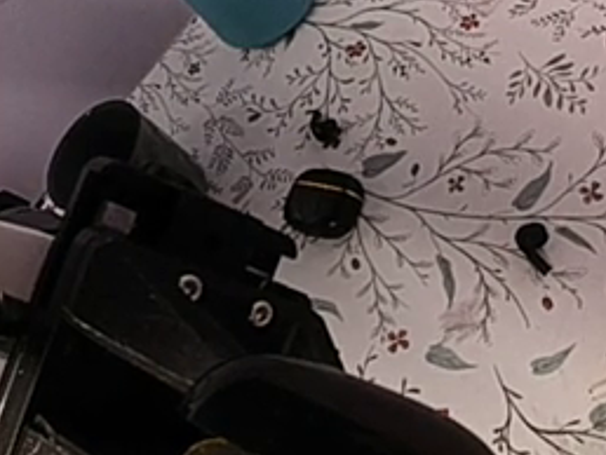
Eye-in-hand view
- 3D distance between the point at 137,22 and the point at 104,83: 2.7 in
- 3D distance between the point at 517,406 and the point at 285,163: 9.9 in
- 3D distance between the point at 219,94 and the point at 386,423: 21.9 in
